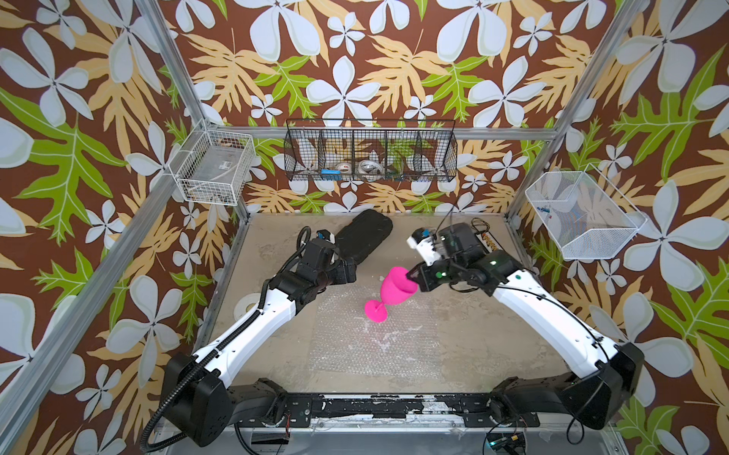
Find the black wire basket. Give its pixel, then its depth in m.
(373, 150), 1.014 m
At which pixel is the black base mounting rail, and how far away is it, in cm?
(474, 410), 75.8 cm
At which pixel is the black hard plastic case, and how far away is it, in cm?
(368, 228), 110.3 cm
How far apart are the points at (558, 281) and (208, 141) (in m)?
1.297
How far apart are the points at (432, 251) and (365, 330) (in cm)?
38.5
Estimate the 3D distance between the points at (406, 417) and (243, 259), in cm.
79.3
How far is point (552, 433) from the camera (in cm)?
72.5
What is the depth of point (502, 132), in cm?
96.2
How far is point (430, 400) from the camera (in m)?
0.786
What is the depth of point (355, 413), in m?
0.765
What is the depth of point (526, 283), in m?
0.502
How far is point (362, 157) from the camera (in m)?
1.011
